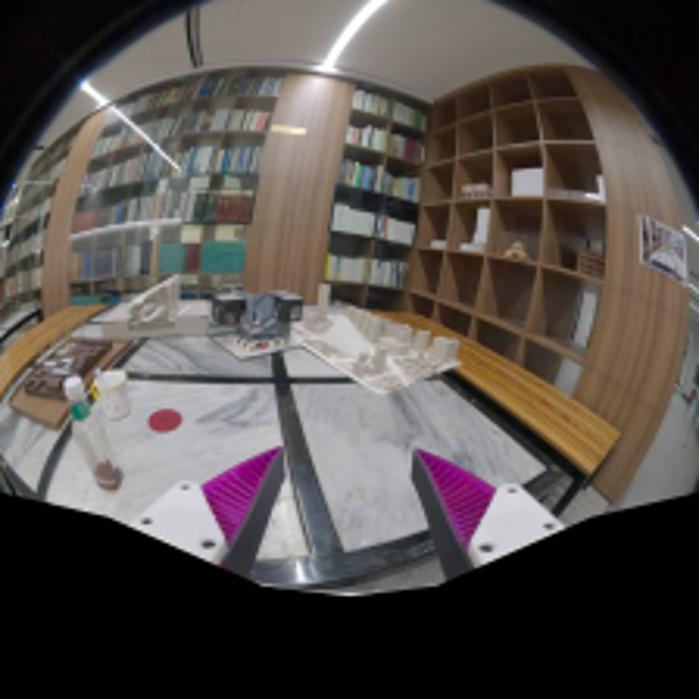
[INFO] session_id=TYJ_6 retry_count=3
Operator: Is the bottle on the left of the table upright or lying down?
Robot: Upright
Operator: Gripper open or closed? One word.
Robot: Open
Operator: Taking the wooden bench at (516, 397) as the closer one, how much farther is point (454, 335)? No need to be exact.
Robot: 1.0 m.
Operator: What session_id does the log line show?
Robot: The session_id is TYJ_6.
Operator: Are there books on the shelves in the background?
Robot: Yes, the shelves at the back hold rows of books.
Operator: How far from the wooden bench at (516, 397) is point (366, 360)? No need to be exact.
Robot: 0.7 m.
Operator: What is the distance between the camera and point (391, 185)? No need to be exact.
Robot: 2.5 m.
